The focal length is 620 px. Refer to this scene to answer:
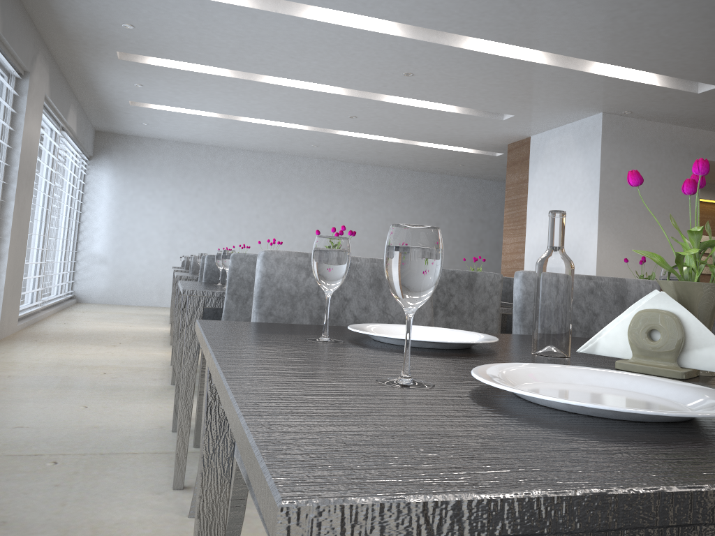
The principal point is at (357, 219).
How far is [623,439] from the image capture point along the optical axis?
1.30ft

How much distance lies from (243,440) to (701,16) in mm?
4444

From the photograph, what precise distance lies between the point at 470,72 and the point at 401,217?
17.1 ft

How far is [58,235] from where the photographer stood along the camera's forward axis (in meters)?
7.81

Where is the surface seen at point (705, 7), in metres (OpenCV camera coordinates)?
(2.14, -1.30, 3.79)

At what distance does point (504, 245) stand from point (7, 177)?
5.50m

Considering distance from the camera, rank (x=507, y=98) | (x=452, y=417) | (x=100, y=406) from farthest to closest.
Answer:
(x=507, y=98) → (x=100, y=406) → (x=452, y=417)

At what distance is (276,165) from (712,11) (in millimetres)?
6914

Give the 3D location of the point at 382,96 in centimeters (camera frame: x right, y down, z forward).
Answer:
(26, -127, 638)

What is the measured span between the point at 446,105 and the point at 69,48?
368cm

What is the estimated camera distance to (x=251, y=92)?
21.0 feet

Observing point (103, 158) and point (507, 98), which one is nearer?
point (507, 98)

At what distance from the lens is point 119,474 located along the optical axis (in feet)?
6.76

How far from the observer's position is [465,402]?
478mm

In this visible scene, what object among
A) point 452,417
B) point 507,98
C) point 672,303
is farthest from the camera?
point 507,98

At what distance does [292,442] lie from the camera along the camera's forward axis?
34cm

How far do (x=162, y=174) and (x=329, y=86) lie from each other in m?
4.10

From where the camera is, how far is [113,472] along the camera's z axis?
207cm

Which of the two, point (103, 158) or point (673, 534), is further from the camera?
point (103, 158)

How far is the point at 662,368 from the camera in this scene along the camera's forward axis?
0.71 m

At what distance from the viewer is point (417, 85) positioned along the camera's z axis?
227 inches

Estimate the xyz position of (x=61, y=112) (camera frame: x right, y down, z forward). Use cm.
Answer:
(-304, -109, 633)

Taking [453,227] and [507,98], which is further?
[453,227]
